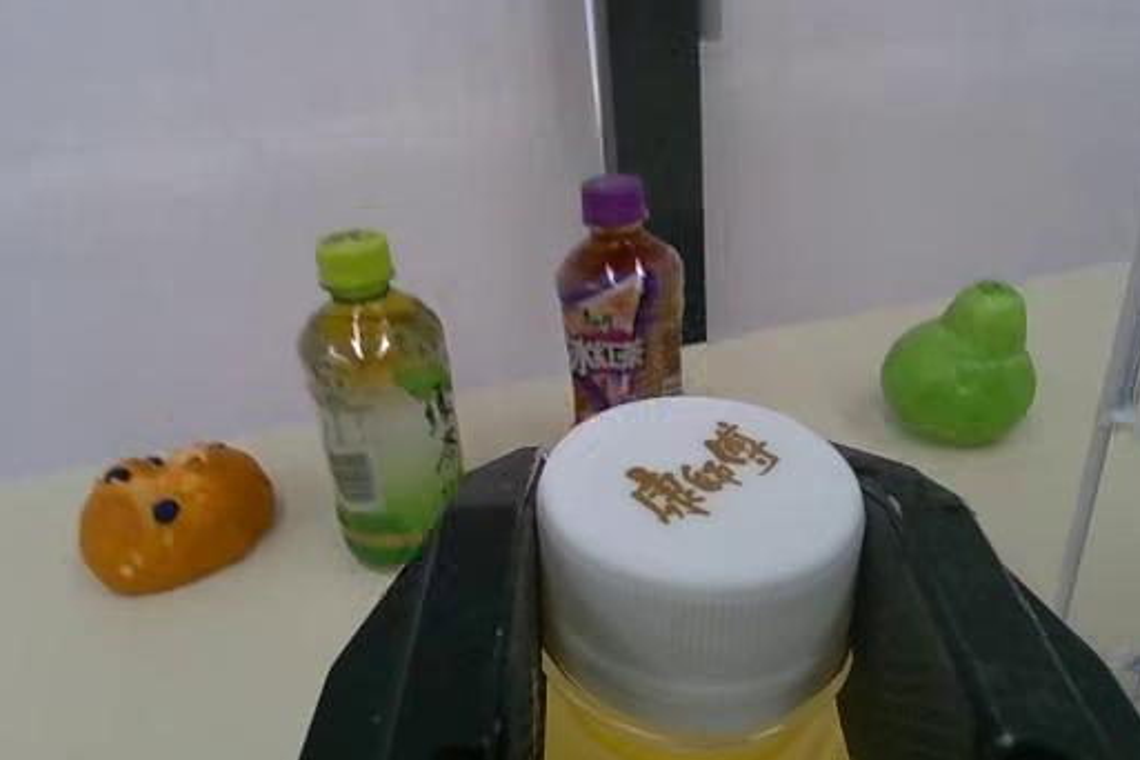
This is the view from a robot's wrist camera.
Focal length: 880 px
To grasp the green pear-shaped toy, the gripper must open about 80 mm.
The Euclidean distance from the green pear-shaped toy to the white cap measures 401 mm.
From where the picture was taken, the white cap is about 77 mm away.
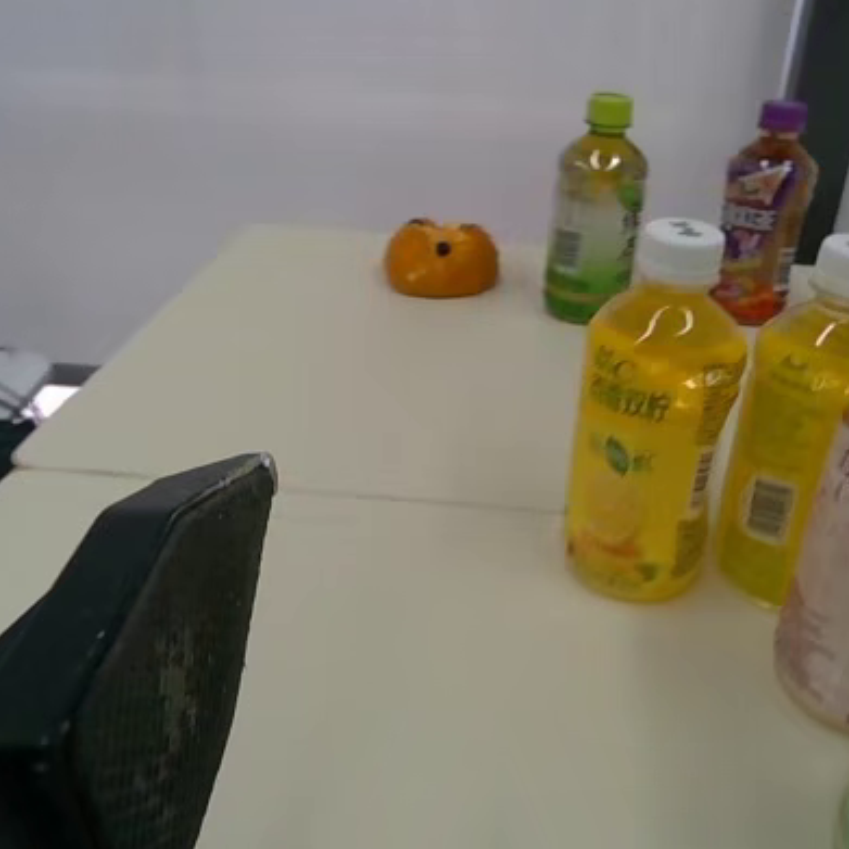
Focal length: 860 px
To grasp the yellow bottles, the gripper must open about 56 mm.
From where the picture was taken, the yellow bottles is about 312 mm away.
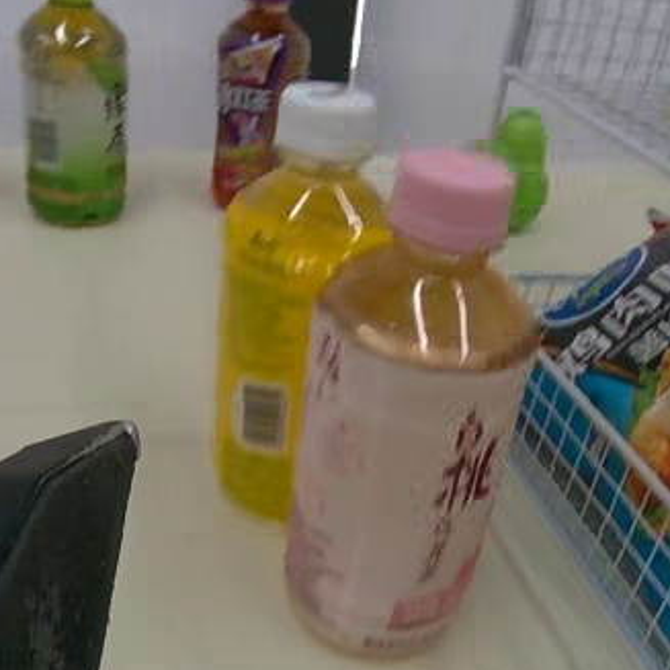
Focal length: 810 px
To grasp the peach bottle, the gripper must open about 58 mm.
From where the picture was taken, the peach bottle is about 208 mm away.
